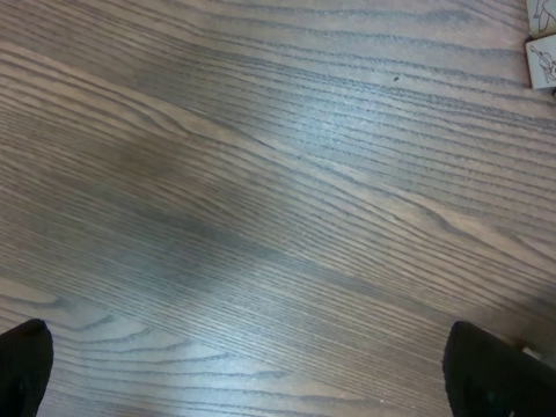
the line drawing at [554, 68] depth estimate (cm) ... 22.6
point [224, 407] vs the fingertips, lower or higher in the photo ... lower
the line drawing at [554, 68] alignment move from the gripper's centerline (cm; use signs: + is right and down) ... [+19.0, -4.9]
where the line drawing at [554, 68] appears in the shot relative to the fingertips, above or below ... above
